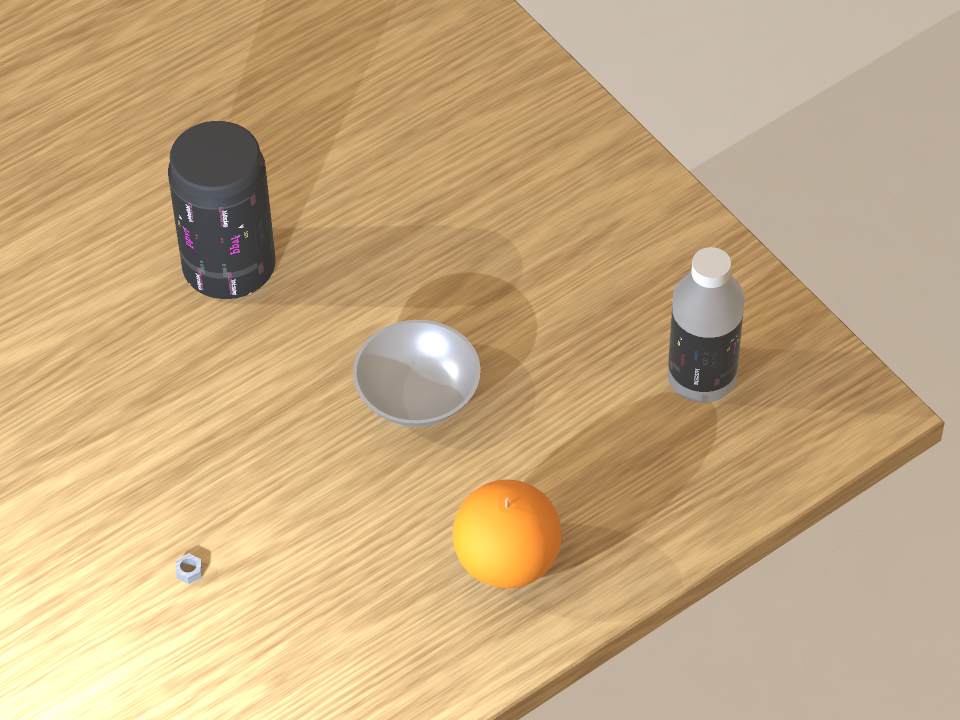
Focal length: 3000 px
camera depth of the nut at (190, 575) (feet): 7.6
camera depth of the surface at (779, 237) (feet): 10.9
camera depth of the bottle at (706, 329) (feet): 7.7
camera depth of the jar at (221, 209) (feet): 7.8
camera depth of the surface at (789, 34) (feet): 11.5
